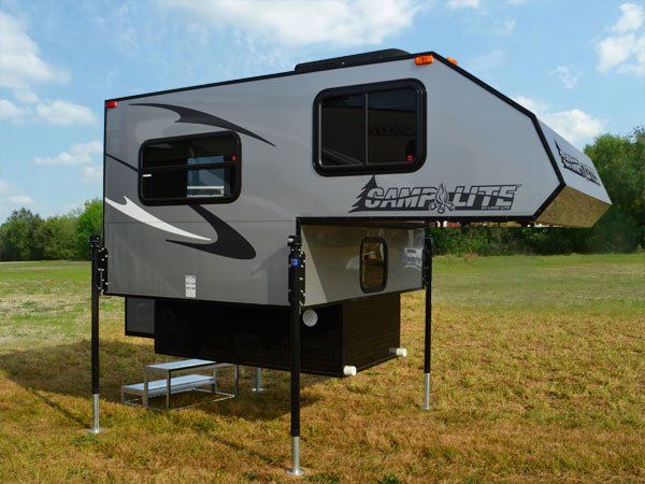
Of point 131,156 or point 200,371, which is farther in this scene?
point 200,371

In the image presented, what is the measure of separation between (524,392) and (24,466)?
19.2ft

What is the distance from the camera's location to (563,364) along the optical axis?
375 inches

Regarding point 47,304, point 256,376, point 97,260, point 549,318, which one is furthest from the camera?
point 47,304

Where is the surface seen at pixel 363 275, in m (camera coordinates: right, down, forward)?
(0.43, 0.35, 6.40)

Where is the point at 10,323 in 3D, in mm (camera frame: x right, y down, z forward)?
(-7489, 1946, 14828)

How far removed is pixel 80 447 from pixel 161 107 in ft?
11.6

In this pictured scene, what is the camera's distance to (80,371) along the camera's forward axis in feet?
31.1

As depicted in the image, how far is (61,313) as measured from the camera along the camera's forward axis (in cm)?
1681

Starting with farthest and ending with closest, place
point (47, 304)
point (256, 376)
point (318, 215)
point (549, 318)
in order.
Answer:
point (47, 304), point (549, 318), point (256, 376), point (318, 215)

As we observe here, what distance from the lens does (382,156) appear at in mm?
5211

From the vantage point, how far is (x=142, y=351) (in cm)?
1117

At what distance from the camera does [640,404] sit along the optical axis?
7391 millimetres

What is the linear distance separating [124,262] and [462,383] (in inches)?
189

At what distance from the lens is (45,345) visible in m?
11.6

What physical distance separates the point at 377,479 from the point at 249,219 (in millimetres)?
2586

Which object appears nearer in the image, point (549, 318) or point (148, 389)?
point (148, 389)

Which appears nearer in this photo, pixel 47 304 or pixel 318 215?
pixel 318 215

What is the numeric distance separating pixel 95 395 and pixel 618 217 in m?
47.6

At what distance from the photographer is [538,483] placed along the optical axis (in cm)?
508

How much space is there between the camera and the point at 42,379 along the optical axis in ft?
29.3

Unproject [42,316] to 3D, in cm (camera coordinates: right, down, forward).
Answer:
(-732, 195, 1616)

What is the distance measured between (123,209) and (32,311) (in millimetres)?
12494
